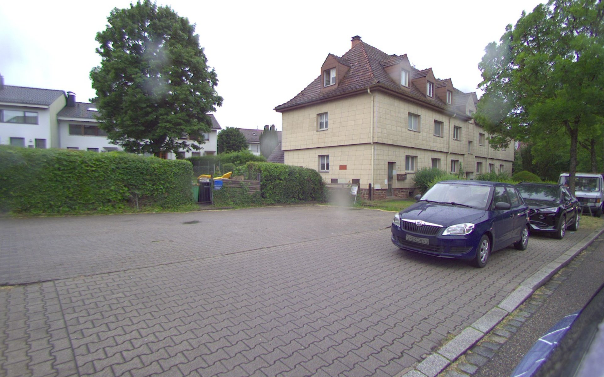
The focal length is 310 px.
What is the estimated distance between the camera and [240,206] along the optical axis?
14.4 meters

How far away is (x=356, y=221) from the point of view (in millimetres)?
10177

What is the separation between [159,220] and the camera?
9.37 metres

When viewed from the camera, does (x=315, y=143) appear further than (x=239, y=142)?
No

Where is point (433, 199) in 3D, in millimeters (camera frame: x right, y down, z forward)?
(2846, 294, 6563)

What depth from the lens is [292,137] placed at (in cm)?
2232

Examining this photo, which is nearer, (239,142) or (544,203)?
(544,203)

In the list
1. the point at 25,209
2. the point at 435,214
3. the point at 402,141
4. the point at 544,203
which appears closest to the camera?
the point at 435,214

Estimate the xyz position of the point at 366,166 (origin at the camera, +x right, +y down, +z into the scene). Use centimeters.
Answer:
(396, -104, 1791)

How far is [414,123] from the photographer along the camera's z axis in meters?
20.4

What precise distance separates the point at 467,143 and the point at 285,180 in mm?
18239

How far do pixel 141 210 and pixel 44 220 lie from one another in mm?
2978

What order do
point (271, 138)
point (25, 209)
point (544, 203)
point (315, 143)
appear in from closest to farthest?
point (544, 203) → point (25, 209) → point (315, 143) → point (271, 138)

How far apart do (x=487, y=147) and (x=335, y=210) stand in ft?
74.9

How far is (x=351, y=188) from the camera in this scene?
17.1m

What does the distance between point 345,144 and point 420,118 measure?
584cm

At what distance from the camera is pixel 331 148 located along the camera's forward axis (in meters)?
19.8

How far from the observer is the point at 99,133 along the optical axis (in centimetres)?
3832

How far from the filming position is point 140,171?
1177 centimetres

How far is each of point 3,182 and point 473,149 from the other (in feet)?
100

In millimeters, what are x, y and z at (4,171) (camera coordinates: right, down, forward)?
(-8574, -387, 9114)

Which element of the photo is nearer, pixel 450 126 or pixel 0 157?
pixel 0 157

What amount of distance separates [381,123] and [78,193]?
14350mm
